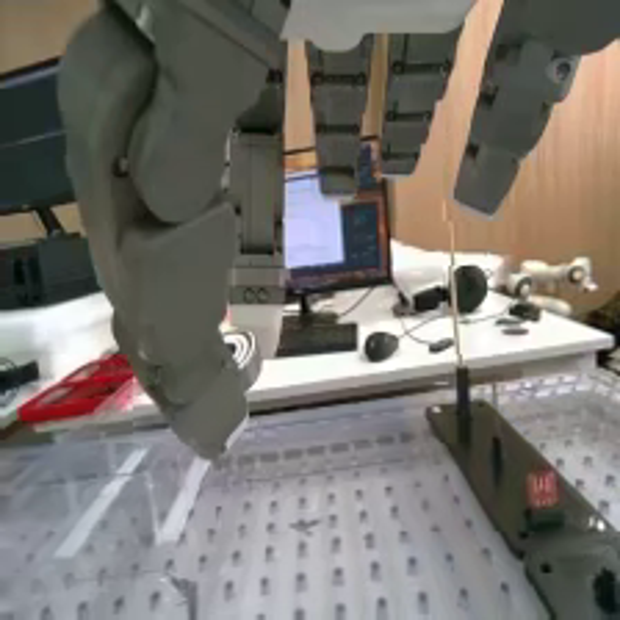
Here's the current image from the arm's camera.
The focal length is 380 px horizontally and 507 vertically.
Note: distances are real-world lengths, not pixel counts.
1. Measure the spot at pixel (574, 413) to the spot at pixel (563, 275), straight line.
248 cm
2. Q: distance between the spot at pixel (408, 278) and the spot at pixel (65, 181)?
106 cm
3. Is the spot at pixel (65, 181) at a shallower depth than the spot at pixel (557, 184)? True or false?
true
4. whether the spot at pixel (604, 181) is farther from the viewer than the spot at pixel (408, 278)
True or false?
true
